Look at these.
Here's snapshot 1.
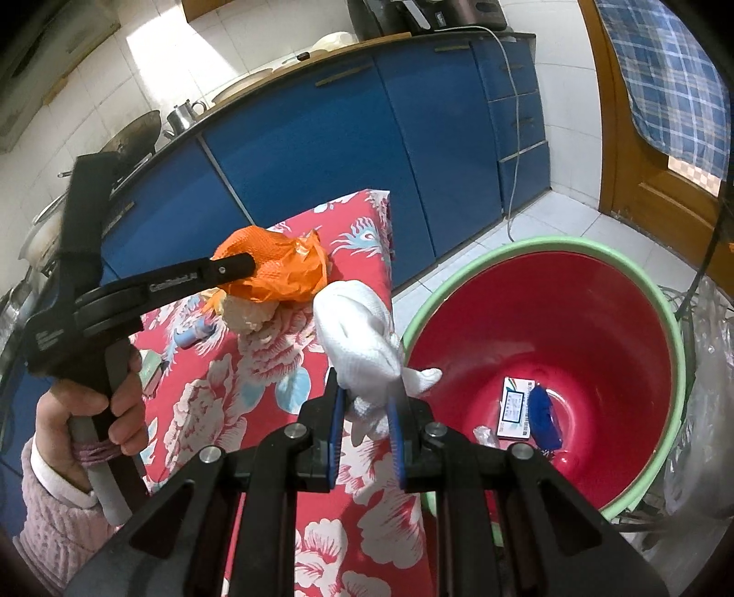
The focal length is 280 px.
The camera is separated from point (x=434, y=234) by 934 mm.
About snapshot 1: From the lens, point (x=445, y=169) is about 804 mm away.
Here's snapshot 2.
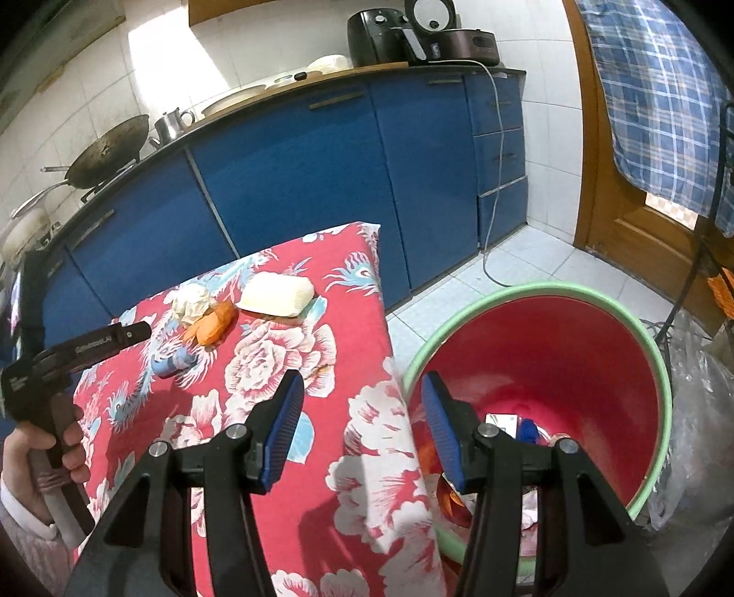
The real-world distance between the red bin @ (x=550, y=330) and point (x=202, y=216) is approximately 680 mm.
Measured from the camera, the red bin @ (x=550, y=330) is 252 mm away.
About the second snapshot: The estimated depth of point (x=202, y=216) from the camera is 544 mm.
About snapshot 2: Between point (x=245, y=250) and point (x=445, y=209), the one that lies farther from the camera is point (x=445, y=209).
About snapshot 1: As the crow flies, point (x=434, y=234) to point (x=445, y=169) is 230 mm.
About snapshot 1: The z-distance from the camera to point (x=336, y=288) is 114 mm.
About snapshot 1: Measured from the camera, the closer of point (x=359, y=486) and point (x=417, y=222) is point (x=359, y=486).
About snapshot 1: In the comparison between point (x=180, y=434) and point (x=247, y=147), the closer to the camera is point (x=180, y=434).
